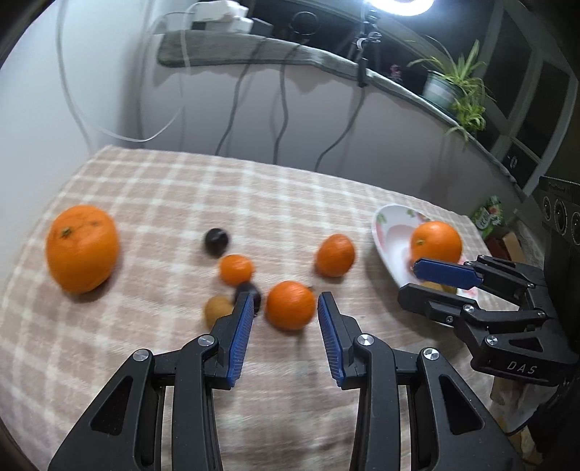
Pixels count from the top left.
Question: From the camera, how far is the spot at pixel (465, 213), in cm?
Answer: 69.3 cm

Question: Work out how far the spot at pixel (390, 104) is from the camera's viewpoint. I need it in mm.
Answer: 398 mm

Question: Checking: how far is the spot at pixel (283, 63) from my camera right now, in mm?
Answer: 328 mm

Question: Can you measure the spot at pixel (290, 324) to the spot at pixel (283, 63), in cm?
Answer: 43.7 cm

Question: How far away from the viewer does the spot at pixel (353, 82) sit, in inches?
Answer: 14.4 in

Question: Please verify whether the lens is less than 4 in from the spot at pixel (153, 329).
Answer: No

